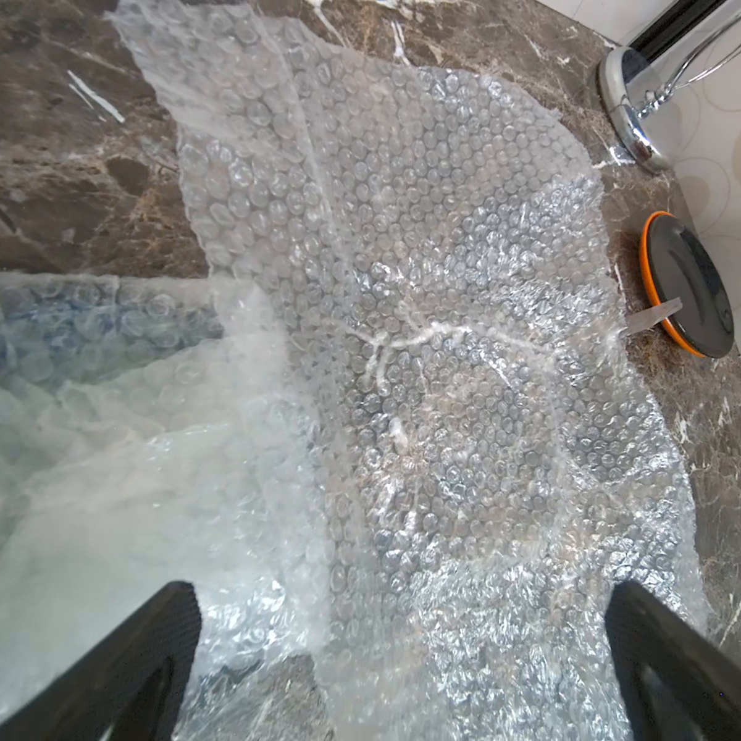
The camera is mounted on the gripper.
end effector tip to the wrap at x=423, y=288 distance (centimeters) = 19
